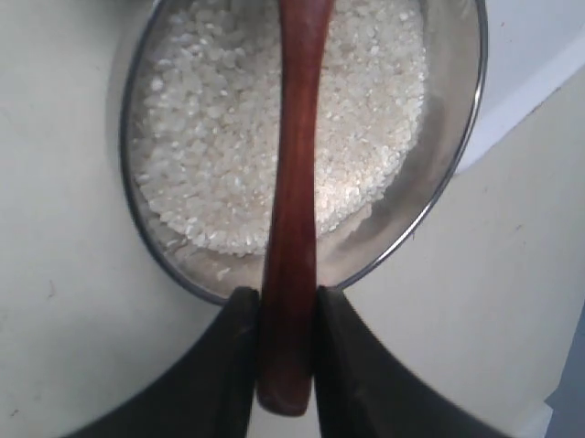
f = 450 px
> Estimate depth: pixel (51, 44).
Approx. 14.7 centimetres.
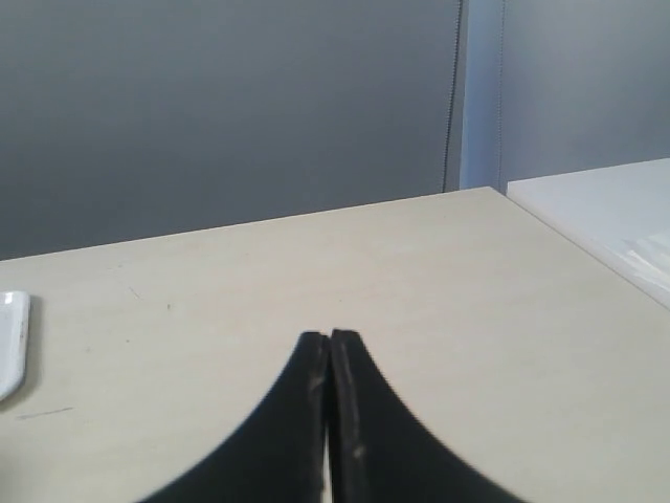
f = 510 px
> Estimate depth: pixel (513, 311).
Approx. 47.5 centimetres.
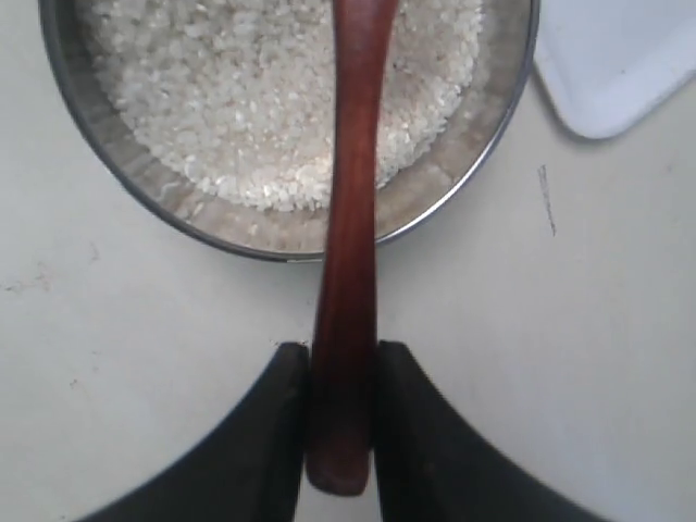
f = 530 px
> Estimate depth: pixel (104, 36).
Approx. 14.9 centimetres.
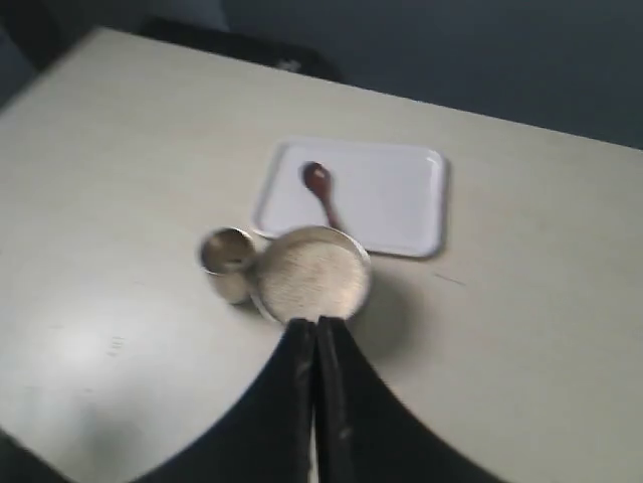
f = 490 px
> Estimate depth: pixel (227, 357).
Approx. 59.2 centimetres.
